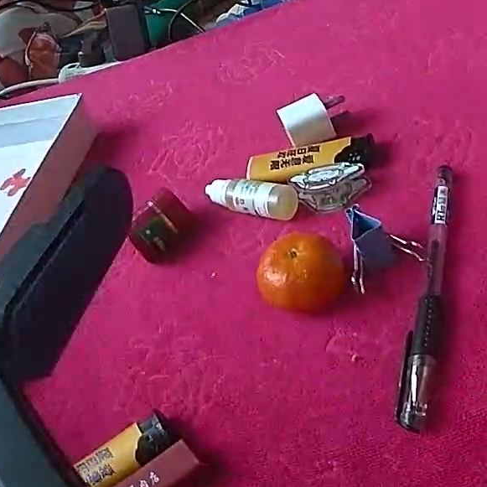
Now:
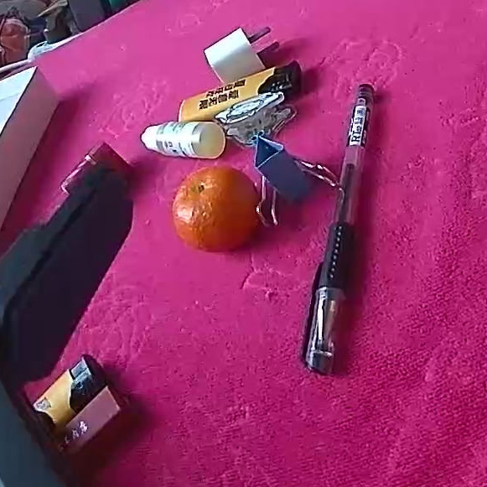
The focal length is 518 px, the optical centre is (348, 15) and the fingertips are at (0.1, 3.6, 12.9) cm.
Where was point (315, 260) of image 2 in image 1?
[402, 328]
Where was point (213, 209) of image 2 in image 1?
[308, 276]
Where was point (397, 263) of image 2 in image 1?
[483, 335]
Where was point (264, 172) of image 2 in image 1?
[358, 244]
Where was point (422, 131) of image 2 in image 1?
out of view
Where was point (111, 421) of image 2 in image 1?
[188, 474]
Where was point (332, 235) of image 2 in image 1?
[423, 307]
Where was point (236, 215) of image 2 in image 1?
[327, 282]
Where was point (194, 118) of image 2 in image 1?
[267, 178]
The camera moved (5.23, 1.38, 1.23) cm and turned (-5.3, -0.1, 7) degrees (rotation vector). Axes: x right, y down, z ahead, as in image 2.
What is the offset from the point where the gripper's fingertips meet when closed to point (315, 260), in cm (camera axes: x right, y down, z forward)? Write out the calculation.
Match in image 1: (402, 328)
Lens distortion: too large to triangulate
Depth by eye: about 19.4 cm
Right of the camera: about -1.3 cm
Down from the camera: about 10.0 cm
From the fingertips = (right, down, depth) - fingertips = (-1.3, 10.0, 19.4) - (0.1, 3.6, 12.9) = (-1.4, 6.4, 6.5) cm
Would the fingertips close on that exact spot? no
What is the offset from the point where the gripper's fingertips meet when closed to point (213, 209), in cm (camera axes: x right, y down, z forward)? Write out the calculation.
Match in image 1: (308, 276)
Lens distortion: too large to triangulate
Depth by eye: about 20.3 cm
Right of the camera: about -5.7 cm
Down from the camera: about 8.2 cm
From the fingertips = (right, down, depth) - fingertips = (-5.7, 8.2, 20.3) - (0.1, 3.6, 12.9) = (-5.8, 4.6, 7.4) cm
Would the fingertips close on that exact spot? no
